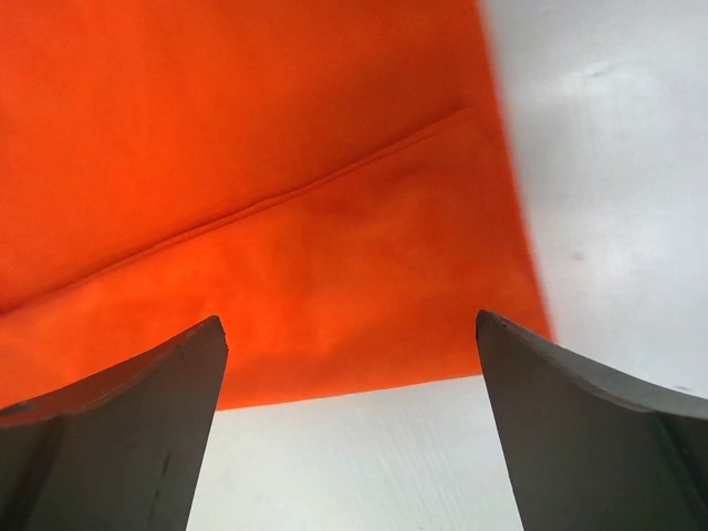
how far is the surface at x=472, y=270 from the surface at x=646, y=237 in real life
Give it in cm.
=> 7.3
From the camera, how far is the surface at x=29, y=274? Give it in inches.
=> 11.1
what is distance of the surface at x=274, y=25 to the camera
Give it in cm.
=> 18.6
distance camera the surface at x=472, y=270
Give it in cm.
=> 20.7
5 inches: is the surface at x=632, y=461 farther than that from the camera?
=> no
